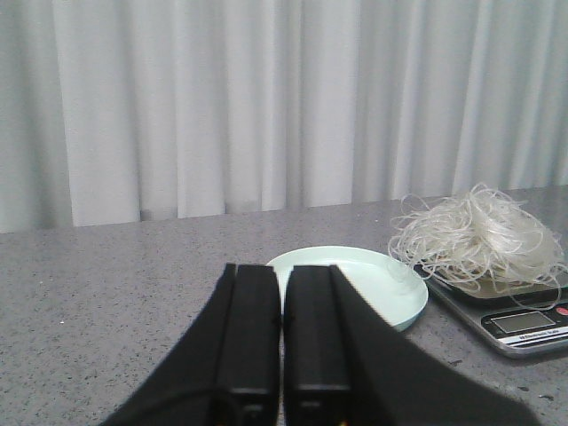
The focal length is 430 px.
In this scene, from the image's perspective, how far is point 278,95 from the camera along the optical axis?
0.72 metres

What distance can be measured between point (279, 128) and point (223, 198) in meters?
0.16

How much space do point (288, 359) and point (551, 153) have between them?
3.374ft

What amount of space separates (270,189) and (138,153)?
0.753ft

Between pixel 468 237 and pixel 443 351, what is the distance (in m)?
0.12

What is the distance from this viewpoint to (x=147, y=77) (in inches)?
27.12

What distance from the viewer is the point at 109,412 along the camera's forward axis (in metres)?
0.33

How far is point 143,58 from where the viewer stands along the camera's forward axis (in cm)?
67.7

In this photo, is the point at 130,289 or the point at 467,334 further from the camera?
the point at 130,289

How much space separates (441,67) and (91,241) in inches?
26.22

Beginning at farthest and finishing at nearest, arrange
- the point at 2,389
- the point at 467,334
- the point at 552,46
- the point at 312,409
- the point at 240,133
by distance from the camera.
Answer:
1. the point at 552,46
2. the point at 240,133
3. the point at 467,334
4. the point at 2,389
5. the point at 312,409

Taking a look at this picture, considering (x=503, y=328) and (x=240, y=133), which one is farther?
(x=240, y=133)

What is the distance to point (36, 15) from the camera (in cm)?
63.3

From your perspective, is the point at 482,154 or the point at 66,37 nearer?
the point at 66,37

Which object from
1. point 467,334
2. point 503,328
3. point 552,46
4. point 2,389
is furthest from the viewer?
point 552,46

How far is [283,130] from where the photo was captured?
0.75 metres

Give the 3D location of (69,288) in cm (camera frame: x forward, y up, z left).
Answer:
(51.0, -11.1, 25.0)

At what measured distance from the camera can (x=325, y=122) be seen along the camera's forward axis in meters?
0.77

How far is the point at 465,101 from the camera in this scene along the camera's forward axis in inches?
32.48

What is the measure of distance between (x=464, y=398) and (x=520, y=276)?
427mm

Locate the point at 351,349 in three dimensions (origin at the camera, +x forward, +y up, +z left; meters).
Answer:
(0.078, -0.028, -0.012)

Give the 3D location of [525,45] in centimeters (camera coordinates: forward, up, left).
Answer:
(83.6, 28.1, -45.9)

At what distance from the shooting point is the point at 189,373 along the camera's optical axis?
0.232 feet
